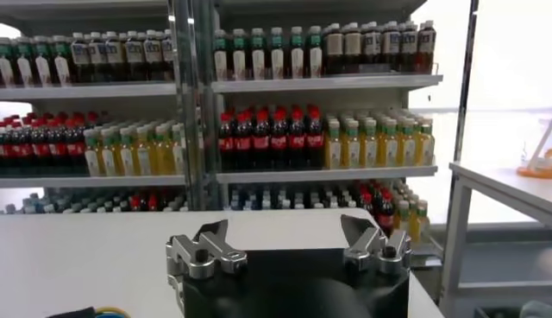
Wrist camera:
* **depth at the spot at pixel (37, 105):** 1.442 metres
* **the spot at pixel (515, 52) depth estimate:** 1.487 metres
* **more distant of the spot at pixel (448, 119) / the spot at pixel (56, 165):** the spot at pixel (448, 119)
* **estimated depth of the spot at pixel (392, 221):** 1.167 metres
